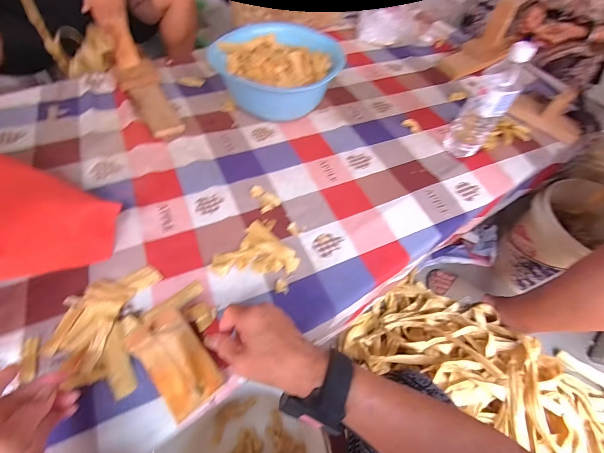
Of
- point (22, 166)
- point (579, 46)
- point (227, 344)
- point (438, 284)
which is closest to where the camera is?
point (227, 344)

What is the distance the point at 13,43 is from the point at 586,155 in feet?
7.071

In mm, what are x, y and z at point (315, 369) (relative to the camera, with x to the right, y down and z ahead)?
(13, 135, 278)

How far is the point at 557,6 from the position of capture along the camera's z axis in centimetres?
113.1

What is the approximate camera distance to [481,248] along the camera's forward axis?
95.7 centimetres

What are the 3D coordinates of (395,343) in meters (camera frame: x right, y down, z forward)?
(0.232, 0.290, 0.733)

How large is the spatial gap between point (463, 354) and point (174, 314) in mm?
653

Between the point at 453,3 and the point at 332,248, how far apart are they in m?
2.005

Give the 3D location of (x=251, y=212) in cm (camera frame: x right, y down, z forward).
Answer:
(-8.7, -2.4, 51.1)

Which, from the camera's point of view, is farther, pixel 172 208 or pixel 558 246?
pixel 558 246

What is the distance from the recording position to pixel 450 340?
0.684 metres

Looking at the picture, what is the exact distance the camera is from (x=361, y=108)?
2.414 ft

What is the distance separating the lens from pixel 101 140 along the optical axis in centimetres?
59.1

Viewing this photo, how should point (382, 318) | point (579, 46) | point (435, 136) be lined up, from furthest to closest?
point (579, 46), point (382, 318), point (435, 136)

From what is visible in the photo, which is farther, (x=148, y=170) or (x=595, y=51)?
(x=595, y=51)

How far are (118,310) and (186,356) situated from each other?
4.53 inches

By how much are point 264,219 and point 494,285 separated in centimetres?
84.0

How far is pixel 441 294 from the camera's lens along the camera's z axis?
85.7cm

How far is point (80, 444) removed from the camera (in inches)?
12.27

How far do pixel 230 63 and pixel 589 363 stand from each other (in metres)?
1.235

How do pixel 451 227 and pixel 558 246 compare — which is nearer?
pixel 451 227

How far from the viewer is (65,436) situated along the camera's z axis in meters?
0.316

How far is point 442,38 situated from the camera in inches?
40.45
